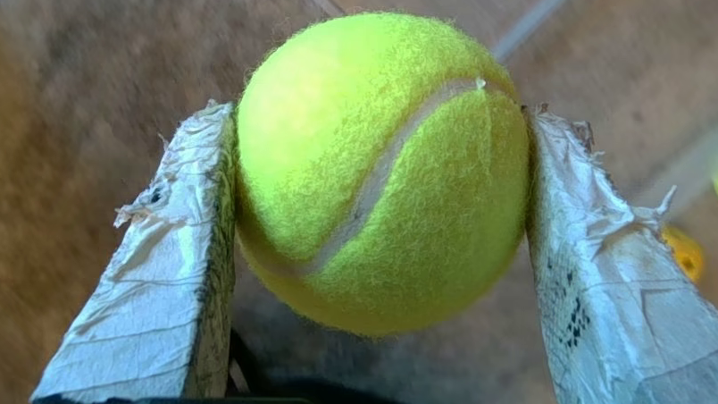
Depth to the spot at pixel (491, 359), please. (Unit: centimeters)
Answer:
Somewhere near 60.6 cm.
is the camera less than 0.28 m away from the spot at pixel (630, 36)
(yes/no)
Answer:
No
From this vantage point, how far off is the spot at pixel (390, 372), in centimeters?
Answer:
It's 63.3 cm away.
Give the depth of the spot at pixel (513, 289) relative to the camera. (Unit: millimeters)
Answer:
I'd estimate 573 mm.
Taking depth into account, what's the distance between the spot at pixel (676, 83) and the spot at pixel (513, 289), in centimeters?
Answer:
Close to 23.6 cm.
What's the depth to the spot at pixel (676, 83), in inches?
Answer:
The camera is 19.4 in from the spot at pixel (676, 83).
